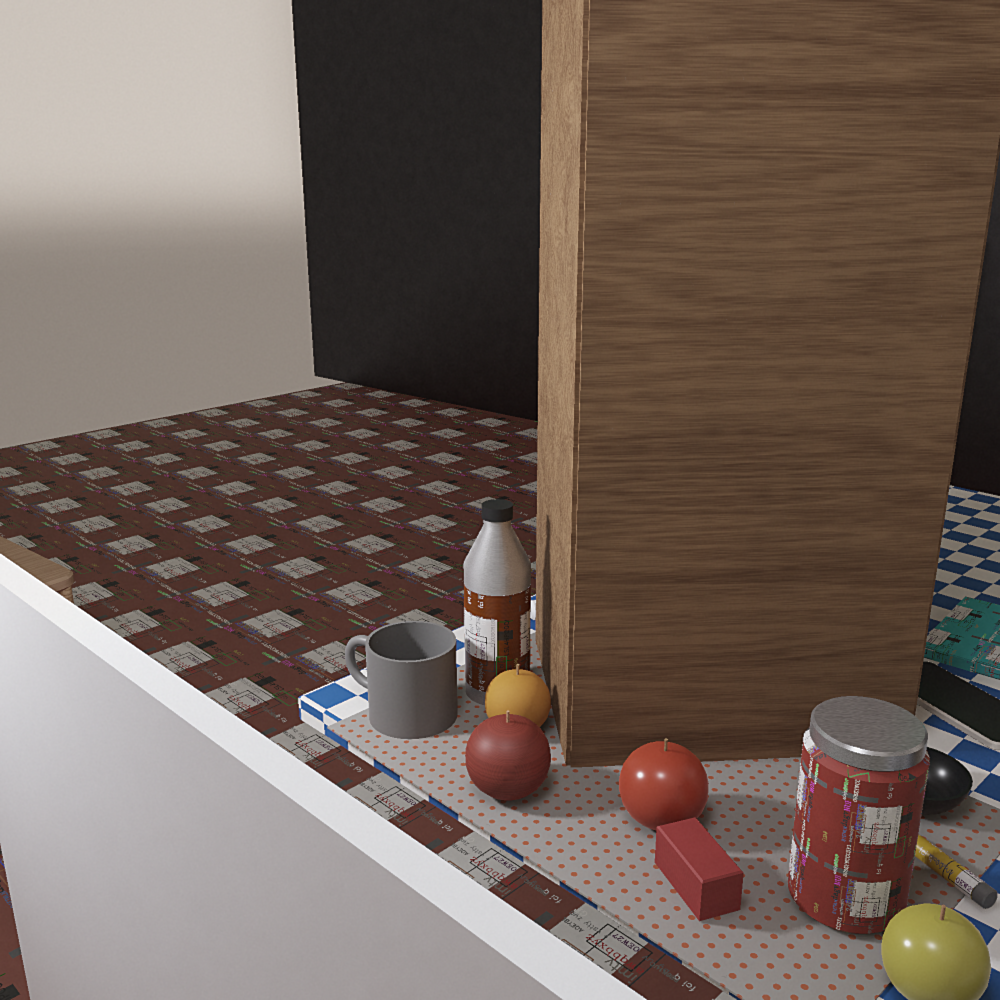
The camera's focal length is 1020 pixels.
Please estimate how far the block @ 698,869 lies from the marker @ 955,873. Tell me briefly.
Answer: Somewhere around 7.8 inches.
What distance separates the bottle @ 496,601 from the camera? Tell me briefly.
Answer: Roughly 38.0 inches from the viewpoint.
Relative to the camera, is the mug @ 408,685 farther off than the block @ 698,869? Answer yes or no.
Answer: yes
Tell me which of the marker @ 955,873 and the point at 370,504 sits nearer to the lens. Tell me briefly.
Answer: Going with the marker @ 955,873.
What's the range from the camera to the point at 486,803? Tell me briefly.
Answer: Somewhere near 33.6 inches.
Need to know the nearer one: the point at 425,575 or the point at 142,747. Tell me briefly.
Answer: The point at 142,747 is closer.
